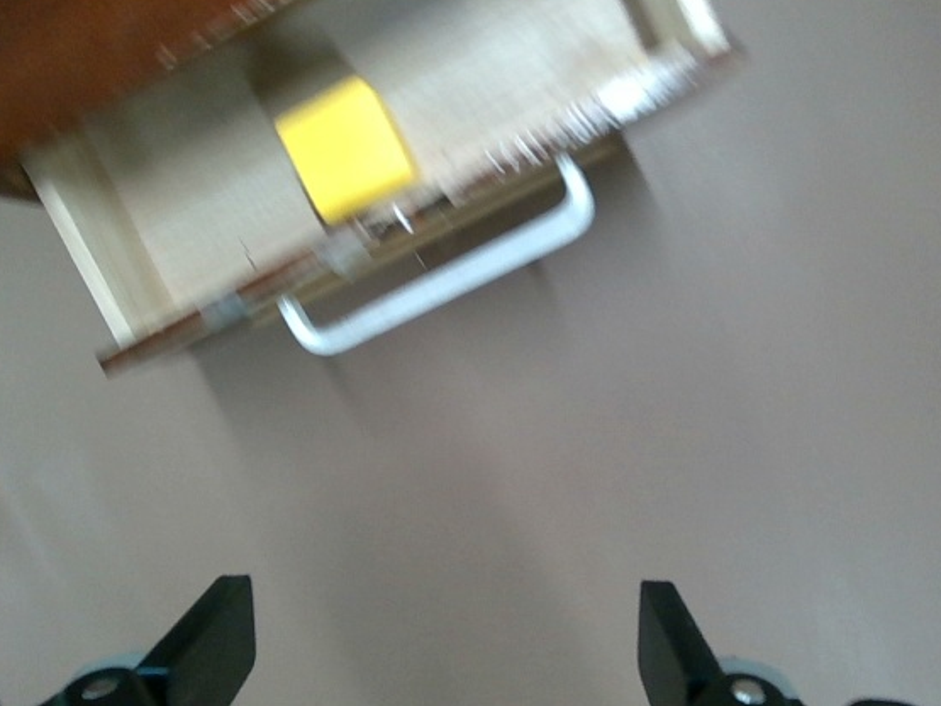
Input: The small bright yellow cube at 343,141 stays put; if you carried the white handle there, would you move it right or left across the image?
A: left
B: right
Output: A: left
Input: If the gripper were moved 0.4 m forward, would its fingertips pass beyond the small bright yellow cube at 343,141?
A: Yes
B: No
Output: A: Yes
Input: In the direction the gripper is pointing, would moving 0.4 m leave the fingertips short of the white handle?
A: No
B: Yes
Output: A: No
